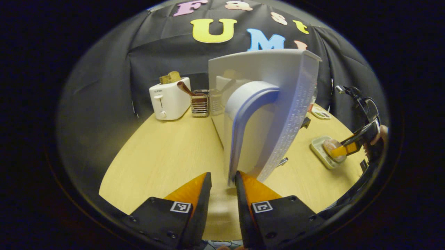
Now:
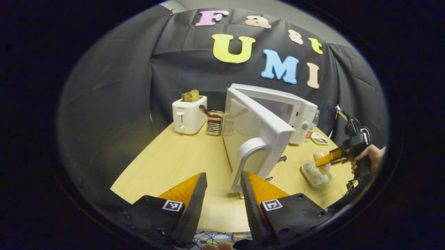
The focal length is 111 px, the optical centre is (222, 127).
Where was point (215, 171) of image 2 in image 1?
[206, 157]
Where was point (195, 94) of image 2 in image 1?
[174, 76]
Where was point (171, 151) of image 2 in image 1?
[153, 141]
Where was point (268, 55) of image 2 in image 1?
[252, 33]
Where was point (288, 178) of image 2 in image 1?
[298, 160]
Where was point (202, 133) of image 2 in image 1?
[187, 117]
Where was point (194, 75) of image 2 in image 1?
[174, 60]
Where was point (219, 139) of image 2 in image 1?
[208, 120]
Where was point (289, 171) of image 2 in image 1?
[298, 151]
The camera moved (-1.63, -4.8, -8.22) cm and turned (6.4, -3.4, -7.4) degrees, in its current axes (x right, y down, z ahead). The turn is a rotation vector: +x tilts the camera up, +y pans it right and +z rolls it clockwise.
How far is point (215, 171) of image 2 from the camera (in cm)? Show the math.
Match in image 1: (206, 157)
Lens distortion: too large to triangulate
Estimated depth ≈ 34.8 cm
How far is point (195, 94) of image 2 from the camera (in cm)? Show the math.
Match in image 1: (174, 76)
Lens distortion: too large to triangulate
Estimated depth ≈ 57.4 cm
